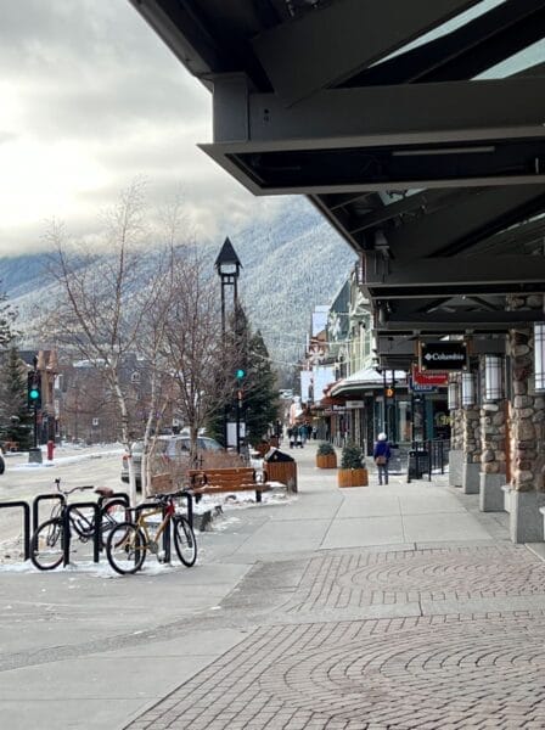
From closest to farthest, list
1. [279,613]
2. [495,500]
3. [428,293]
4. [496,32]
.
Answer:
[496,32]
[279,613]
[428,293]
[495,500]

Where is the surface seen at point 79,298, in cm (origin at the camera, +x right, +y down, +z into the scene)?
(-354, -122, 1967)

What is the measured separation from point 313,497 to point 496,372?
764 cm

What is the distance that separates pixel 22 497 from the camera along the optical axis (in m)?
30.0

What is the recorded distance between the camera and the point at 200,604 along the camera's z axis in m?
11.1

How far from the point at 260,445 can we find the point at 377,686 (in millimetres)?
41062

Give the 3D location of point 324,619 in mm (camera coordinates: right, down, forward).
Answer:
(476, 2347, 9875)

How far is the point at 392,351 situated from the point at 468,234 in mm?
9869

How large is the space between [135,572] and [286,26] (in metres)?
8.74

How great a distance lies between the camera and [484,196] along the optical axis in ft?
37.2

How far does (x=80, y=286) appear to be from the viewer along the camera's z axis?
776 inches

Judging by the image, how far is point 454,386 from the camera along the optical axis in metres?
28.1

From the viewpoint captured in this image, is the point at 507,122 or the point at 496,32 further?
the point at 496,32

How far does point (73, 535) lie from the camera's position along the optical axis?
17.4 metres

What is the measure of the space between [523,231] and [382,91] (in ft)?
26.5

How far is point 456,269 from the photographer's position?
11.4 metres

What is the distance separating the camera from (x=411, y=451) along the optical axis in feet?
110

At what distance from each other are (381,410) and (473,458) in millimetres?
30988

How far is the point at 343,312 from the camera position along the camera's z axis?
261 ft

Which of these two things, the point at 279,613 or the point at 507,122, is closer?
the point at 507,122

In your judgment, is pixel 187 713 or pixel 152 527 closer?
pixel 187 713

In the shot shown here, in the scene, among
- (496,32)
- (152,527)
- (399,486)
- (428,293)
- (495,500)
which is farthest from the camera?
(399,486)

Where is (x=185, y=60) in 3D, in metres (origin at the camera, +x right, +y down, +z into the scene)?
(-0.46, -1.61, 5.67)
